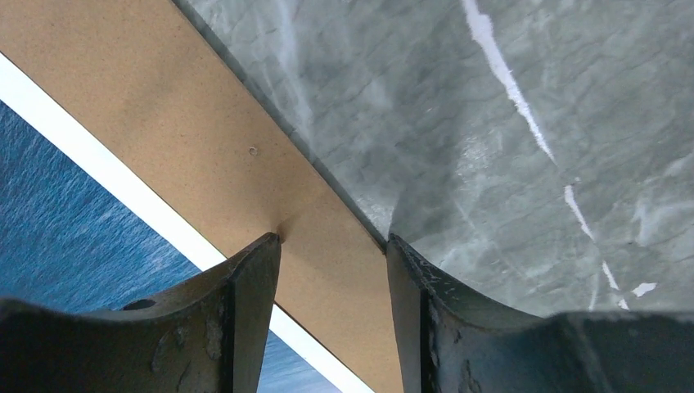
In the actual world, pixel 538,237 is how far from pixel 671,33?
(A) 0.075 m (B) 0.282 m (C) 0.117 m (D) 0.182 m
A
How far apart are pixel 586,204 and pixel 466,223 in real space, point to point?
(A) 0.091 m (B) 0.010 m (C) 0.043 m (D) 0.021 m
C
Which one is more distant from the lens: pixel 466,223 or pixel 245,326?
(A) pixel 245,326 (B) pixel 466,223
B
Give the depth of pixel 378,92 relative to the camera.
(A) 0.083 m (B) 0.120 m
B
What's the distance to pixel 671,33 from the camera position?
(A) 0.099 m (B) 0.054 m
A
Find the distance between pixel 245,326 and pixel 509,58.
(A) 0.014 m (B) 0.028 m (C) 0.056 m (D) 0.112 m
D
